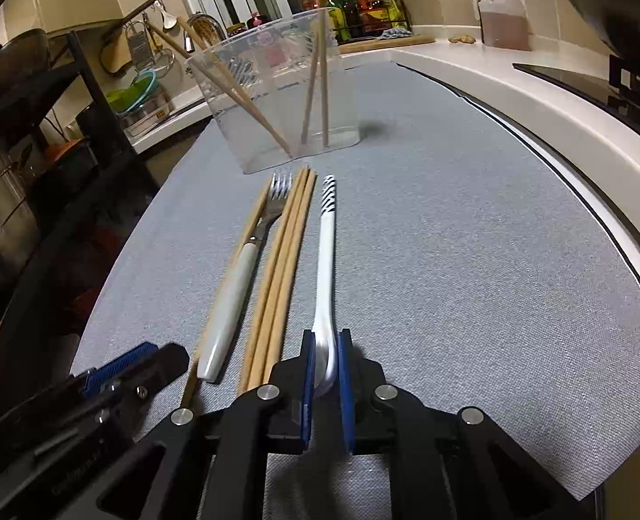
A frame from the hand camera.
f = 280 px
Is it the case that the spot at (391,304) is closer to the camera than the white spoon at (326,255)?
Yep.
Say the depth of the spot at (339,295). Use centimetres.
15.5 centimetres.
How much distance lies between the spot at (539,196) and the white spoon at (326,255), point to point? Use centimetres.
16.6 centimetres.
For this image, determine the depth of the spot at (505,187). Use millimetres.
174 millimetres.
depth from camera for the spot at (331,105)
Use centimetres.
25.8 centimetres.
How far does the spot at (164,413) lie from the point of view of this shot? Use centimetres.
12.9 centimetres.
